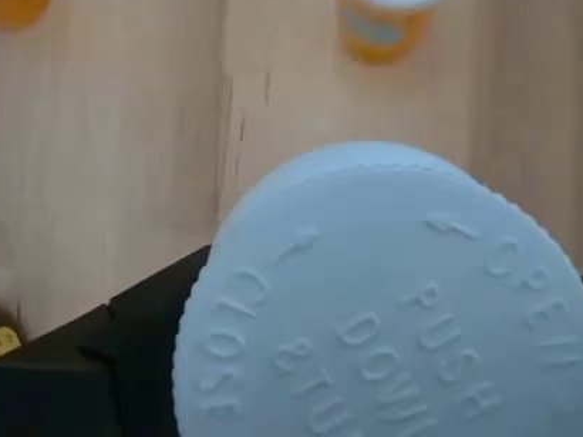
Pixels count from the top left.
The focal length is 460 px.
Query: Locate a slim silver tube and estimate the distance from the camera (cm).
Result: There isn't a slim silver tube in this view.
Query: Where in the image do you see a white cap, and how far from the camera (in cm)?
Result: (388, 296), 6.0 cm
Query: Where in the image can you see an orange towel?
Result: This image doesn't seem to have an orange towel in it.
